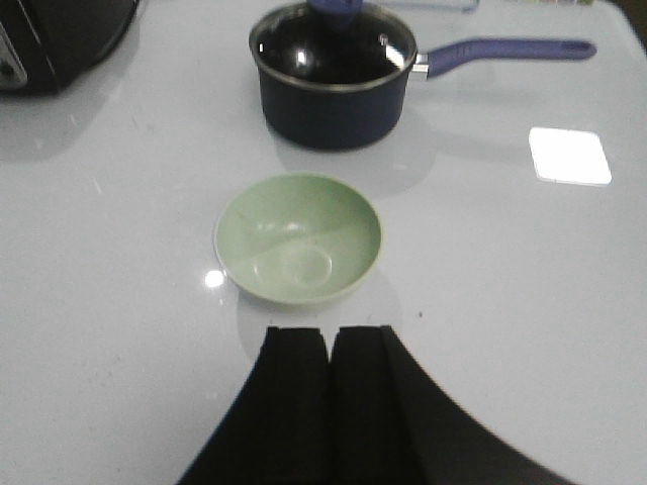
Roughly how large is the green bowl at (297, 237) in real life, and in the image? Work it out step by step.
True size ≈ 13.5 cm
Opposite edges: (214, 238), (380, 238)
Size in pixels = 380 − 214 = 166 px
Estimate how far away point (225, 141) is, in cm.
54.4
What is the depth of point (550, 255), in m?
0.462
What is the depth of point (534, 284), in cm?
44.1
